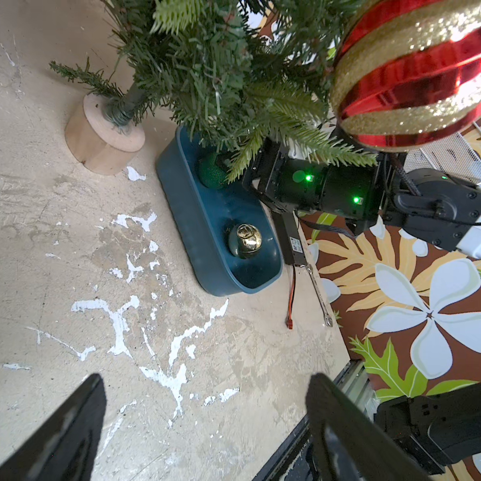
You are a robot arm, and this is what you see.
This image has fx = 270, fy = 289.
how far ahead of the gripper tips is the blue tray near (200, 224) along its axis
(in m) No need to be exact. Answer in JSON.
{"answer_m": 0.25}
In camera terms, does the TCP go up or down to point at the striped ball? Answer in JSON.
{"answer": "up"}
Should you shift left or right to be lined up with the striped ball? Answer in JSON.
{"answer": "right"}
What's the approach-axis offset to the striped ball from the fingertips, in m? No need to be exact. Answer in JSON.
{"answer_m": 0.07}
